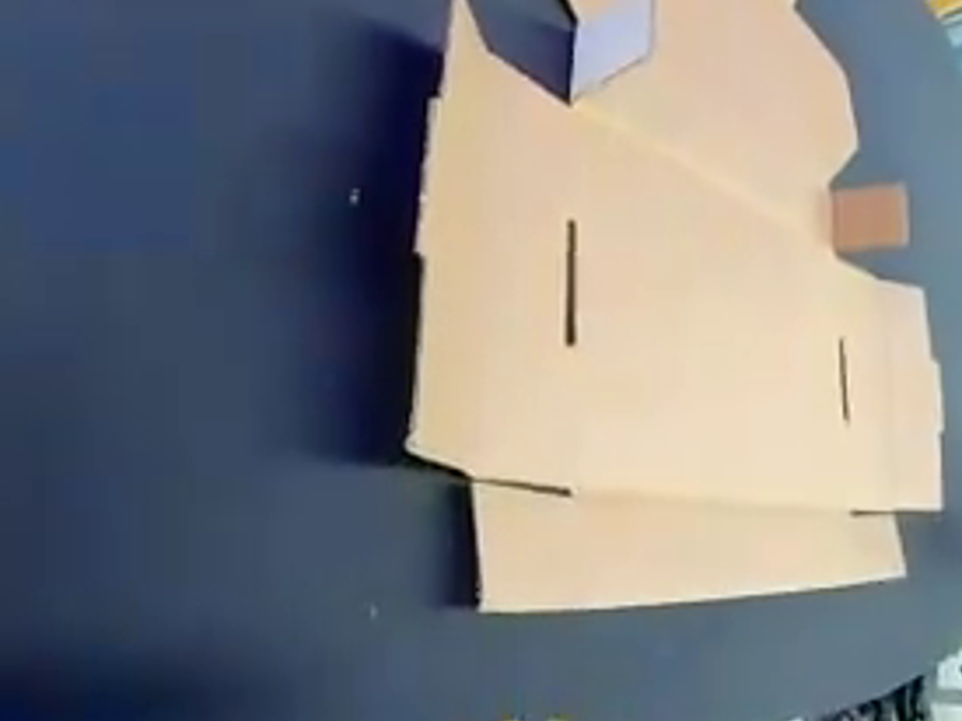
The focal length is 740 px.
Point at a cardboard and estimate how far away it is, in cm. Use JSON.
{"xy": [550, 547], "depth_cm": 22.3}
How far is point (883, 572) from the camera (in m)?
0.368
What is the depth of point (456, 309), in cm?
20.6
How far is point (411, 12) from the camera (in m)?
0.205
